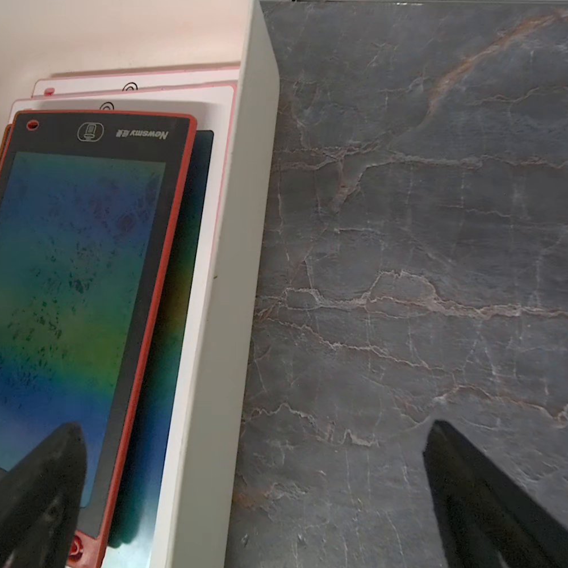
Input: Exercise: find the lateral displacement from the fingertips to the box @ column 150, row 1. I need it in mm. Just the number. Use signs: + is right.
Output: -66
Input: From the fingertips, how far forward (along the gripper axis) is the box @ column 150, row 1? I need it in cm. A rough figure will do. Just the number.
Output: 20
